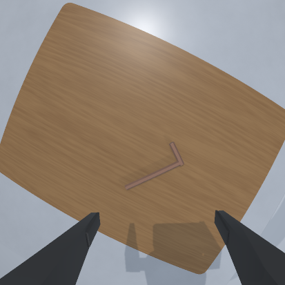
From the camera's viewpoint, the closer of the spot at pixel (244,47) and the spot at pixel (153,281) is the spot at pixel (244,47).
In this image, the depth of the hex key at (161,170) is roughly 11.3 in.
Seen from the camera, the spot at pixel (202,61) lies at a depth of 10.9 in.
